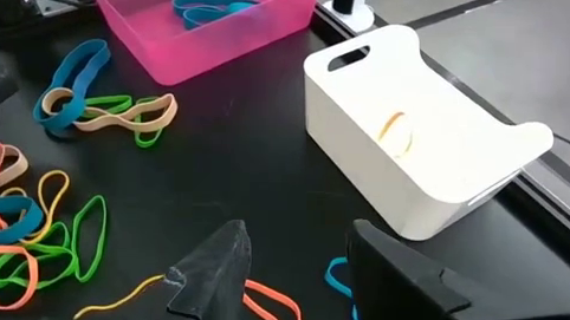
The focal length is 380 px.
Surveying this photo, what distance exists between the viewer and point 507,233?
0.358 m

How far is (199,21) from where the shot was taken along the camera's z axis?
53.3 centimetres

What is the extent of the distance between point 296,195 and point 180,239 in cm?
11.5

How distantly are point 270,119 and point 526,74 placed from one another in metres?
1.848

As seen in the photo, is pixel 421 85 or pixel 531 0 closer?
pixel 421 85

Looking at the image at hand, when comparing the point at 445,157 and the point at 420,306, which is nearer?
the point at 420,306

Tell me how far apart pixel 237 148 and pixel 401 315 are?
13.46 inches

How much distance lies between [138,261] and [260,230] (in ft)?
0.356

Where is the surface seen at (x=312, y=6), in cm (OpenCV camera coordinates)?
(3.6, -20.3, 51.8)

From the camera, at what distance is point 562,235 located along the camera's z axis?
351mm

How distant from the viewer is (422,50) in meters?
1.921

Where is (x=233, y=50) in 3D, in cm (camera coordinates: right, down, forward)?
(-6.5, -13.6, 48.1)

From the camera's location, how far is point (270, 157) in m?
0.399

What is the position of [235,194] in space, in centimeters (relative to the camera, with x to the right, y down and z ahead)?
(-4.8, 3.3, 36.9)

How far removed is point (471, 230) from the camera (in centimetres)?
35.8

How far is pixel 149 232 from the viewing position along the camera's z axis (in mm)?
338

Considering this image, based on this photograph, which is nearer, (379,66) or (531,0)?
(379,66)

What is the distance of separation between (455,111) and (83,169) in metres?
0.376

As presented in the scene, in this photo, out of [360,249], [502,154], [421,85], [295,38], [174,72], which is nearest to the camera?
[360,249]

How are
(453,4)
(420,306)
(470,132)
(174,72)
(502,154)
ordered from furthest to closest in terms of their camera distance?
(453,4) → (174,72) → (470,132) → (502,154) → (420,306)

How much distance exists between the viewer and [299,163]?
39.6 cm

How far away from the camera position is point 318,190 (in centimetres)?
37.6

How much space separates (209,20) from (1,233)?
1.205 ft
